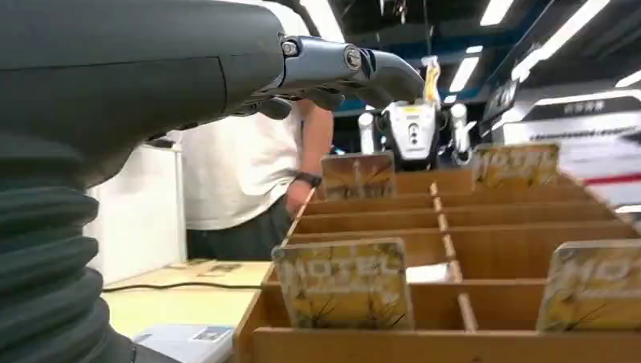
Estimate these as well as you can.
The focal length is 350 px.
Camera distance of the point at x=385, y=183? 255 mm.
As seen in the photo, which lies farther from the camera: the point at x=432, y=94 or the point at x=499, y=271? The point at x=432, y=94.
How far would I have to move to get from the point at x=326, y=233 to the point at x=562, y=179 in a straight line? 171 mm.
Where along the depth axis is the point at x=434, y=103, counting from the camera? 2190 mm.
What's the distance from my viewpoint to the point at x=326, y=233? 231 mm.
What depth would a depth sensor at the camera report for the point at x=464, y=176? 260 mm.
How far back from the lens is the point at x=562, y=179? 242 mm.
